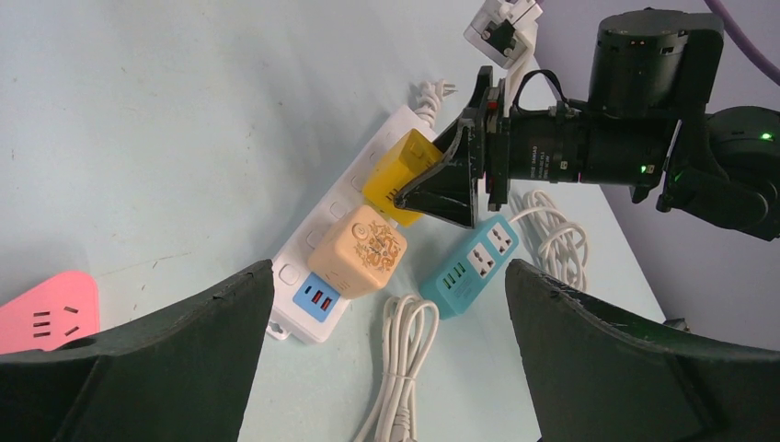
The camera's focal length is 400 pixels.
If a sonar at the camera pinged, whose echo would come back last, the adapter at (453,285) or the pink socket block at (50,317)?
The adapter.

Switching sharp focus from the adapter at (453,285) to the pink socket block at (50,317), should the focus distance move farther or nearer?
Nearer.

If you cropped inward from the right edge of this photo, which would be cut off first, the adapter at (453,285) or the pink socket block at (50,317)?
The adapter.

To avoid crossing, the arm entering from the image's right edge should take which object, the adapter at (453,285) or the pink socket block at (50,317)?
The adapter.

